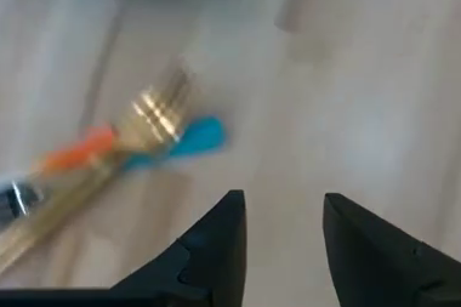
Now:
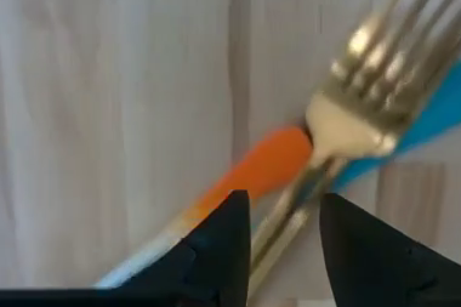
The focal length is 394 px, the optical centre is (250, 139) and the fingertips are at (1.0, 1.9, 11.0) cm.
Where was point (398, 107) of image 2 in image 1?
[166, 131]
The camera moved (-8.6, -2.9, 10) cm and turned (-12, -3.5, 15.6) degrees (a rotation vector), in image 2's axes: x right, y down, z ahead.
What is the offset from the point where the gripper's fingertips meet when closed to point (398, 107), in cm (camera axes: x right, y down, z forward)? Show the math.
Match in image 1: (166, 131)
Lens distortion: small
Corrected for the turn = (166, 131) rotated by (12, 3.5, -15.6) degrees = (179, 69)
Parallax in x = 179 − 398 = -219 px
Pixels from centre = 179 − 250 = -71 px
Depth = (focal length × move right − pixels from centre × move ahead) ÷ parallax = (394 × (-8.6) − (-71) × 10) ÷ (-219) = (-3388.4 − (-710)) ÷ (-219) = -2678.4 ÷ (-219) = 12.2 cm
Right of the camera = (x − centre x) × depth ÷ focal length = (398 − 250) × 12.2 ÷ 394 = 4.6 cm
Down from the camera = (y − centre y) × depth ÷ focal length = (107 − 139) × 12.2 ÷ 394 = -1.0 cm
Offset = (right, down, depth) − fingertips = (4.6, -1.0, 12.2) − (1.0, 1.9, 11.0) = (3.6, -2.9, 1.2) cm
Would closing now pinch that exact spot? no
